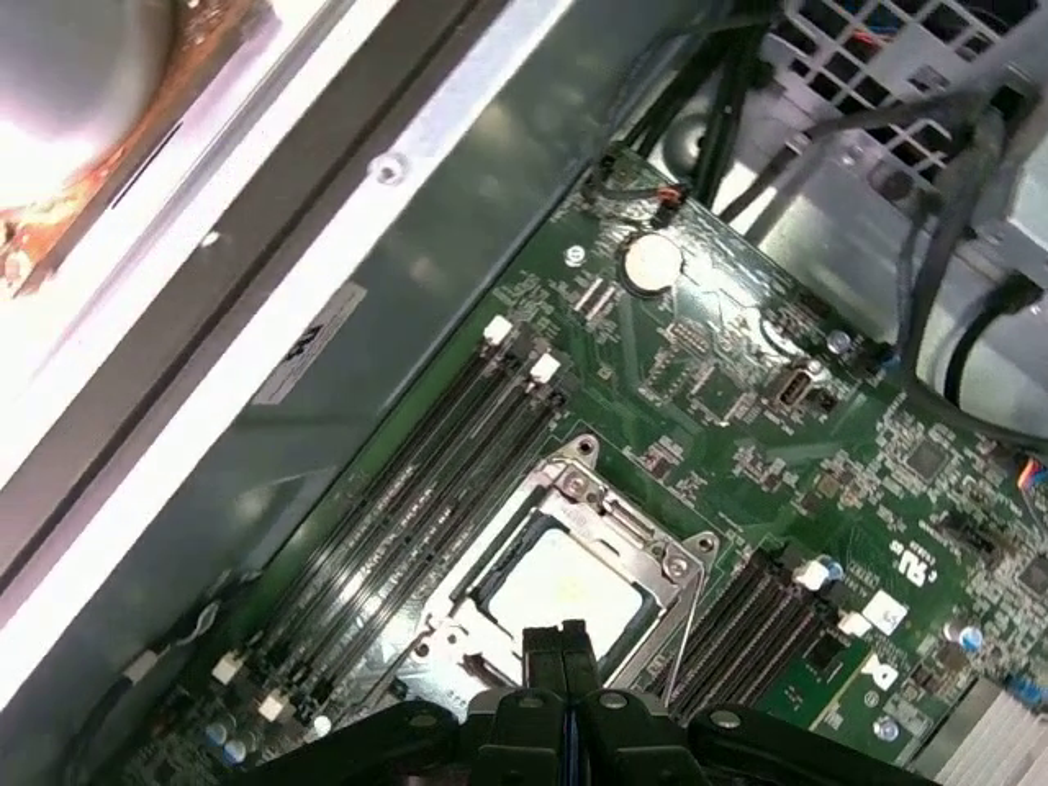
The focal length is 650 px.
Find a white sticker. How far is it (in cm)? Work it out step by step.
Position in the image: (292, 375)
Edge pixels: (262, 405), (357, 285)
Span in the image = √((357 − 262)² + (405 − 285)²) = 153 px
Physical span ≈ 3.0 cm
Distance = focal length × physical span / span in the image = 650 × 3.0 / 153 = 12.7 cm
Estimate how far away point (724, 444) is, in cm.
23.5
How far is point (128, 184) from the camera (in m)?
0.260
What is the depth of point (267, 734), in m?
0.233
